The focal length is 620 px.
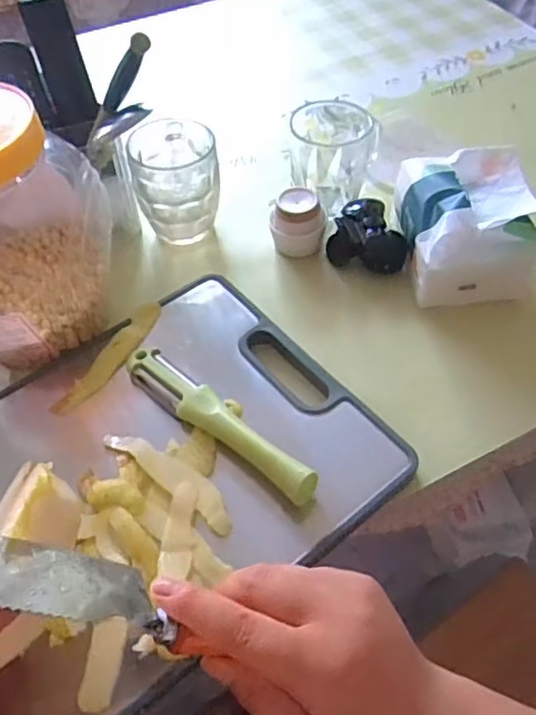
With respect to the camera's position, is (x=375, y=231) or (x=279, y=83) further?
(x=279, y=83)

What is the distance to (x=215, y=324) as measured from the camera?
1.662ft

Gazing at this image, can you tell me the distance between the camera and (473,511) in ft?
2.440

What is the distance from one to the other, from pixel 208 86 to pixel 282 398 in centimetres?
49.3

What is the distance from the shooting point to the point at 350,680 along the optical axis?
27.3 cm

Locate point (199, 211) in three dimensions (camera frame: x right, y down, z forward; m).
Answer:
(-0.061, -0.131, 0.556)

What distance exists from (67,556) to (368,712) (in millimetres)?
156

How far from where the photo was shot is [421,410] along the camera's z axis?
0.475m

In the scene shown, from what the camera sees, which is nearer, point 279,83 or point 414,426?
point 414,426

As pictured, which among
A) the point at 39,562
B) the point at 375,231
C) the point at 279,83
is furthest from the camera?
the point at 279,83

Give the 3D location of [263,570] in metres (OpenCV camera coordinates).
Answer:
(-0.002, 0.102, 0.301)

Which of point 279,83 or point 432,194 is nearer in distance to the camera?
point 432,194

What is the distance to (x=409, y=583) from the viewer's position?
0.785 meters

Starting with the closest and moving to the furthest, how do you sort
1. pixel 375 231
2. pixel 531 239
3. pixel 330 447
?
1. pixel 330 447
2. pixel 531 239
3. pixel 375 231

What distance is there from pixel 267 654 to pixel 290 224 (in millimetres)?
369

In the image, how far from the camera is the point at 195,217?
0.560 metres

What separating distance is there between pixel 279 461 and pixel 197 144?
33.9 cm

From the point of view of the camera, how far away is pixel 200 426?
0.434 metres

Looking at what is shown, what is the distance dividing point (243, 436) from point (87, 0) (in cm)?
120.3

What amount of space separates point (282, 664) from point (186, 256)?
0.398 metres

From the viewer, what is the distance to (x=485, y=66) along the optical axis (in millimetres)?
767

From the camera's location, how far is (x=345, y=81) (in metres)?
0.770

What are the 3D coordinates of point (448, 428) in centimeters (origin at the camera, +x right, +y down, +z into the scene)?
(13.3, 5.2, 46.0)
